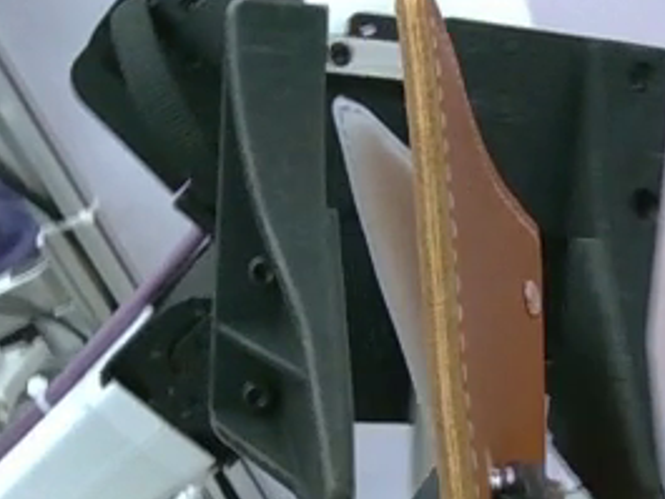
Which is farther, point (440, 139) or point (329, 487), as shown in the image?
point (329, 487)

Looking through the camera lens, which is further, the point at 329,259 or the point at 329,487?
the point at 329,259

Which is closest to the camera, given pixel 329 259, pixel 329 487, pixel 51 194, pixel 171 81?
pixel 329 487

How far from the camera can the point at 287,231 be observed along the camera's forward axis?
226mm

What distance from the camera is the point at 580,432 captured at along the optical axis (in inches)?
9.01

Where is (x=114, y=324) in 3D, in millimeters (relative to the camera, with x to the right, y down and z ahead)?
(-75, 28, 403)

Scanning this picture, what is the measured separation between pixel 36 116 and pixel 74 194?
0.052 m

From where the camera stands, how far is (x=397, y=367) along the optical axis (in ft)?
0.849

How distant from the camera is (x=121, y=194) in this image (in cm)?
74.4

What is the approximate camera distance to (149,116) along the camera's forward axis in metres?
0.342

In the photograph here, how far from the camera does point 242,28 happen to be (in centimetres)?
24.5

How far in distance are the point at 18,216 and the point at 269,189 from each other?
0.537 metres

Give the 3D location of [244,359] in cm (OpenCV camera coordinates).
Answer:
(-1.9, 2.5, 25.0)

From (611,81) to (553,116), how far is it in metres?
0.017

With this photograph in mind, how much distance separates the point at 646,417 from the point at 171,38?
7.18 inches

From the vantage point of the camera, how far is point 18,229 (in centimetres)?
73.9

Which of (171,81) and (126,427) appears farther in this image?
(126,427)

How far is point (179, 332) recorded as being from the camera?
0.370 meters

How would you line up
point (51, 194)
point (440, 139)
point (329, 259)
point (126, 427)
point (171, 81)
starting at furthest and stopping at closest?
1. point (51, 194)
2. point (126, 427)
3. point (171, 81)
4. point (329, 259)
5. point (440, 139)

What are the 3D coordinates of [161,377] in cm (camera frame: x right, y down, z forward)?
(-5.5, 4.4, 37.9)

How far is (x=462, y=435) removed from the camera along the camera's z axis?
109 mm

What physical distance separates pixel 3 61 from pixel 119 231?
0.410 ft

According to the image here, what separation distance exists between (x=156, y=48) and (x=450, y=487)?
24.3cm
